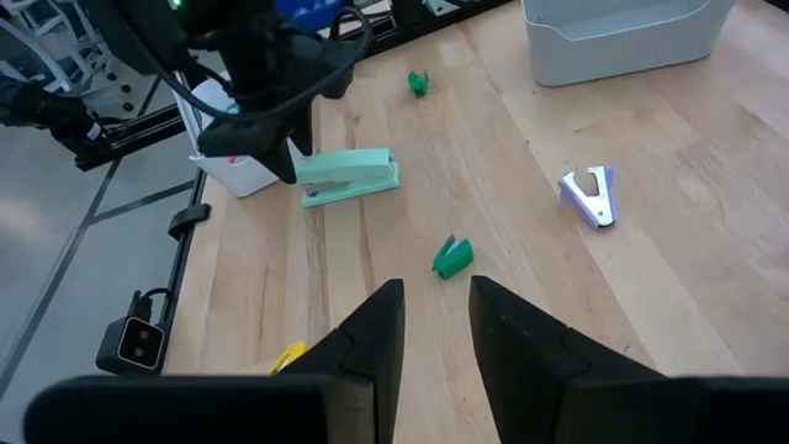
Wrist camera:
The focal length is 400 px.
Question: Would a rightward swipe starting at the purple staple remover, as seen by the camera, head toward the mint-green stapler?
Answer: No

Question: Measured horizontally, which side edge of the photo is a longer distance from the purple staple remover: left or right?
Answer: Left

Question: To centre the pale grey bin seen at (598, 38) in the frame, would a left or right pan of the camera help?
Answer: Right

